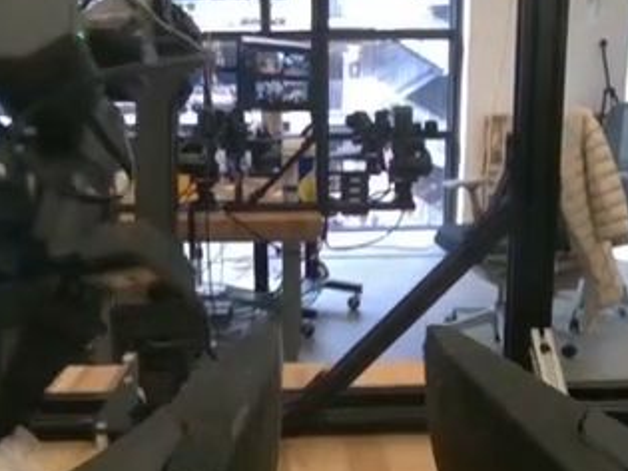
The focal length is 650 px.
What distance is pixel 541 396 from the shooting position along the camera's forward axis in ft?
0.259

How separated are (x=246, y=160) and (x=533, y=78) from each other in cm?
176.0

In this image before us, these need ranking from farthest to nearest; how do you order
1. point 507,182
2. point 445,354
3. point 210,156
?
point 210,156
point 507,182
point 445,354

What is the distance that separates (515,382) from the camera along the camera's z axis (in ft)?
0.274

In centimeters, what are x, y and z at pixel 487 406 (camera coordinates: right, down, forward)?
(2.1, 2.1, 7.9)

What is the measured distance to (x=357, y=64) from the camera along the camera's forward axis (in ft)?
14.702

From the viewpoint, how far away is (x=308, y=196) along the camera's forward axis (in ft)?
6.867

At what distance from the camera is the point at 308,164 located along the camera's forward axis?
2.096m

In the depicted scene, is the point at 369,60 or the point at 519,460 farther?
the point at 369,60

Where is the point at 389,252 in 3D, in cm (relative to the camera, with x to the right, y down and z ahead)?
(48.9, 11.2, 422.2)

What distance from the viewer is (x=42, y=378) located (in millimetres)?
320

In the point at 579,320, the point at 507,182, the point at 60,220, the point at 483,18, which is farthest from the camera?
the point at 483,18

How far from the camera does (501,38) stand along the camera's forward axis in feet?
14.150

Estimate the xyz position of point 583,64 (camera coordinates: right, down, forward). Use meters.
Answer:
(1.785, -1.132, 4.314)

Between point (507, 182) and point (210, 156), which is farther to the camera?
point (210, 156)

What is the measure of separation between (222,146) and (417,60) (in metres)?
2.606

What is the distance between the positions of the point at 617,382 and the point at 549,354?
0.477 feet

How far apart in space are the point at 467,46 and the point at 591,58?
2.673 ft

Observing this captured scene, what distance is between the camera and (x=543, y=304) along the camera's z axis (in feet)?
2.024

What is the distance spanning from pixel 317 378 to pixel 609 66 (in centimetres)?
432.9

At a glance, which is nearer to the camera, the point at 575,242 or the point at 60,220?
the point at 60,220

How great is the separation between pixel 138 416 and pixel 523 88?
0.481m

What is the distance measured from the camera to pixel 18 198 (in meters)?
0.312
